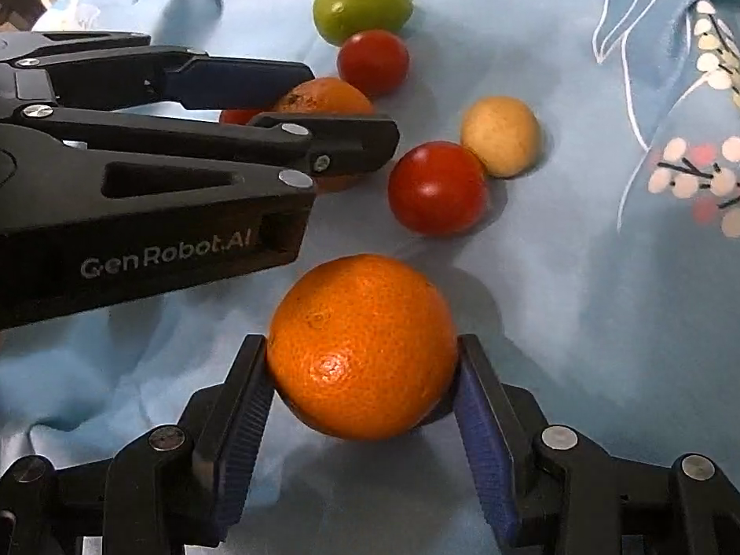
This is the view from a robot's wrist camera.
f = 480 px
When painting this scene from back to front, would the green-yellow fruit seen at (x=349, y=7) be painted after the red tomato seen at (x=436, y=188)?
No

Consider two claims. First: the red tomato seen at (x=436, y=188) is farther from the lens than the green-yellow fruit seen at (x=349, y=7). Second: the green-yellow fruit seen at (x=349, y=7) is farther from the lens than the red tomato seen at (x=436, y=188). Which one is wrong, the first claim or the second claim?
The first claim

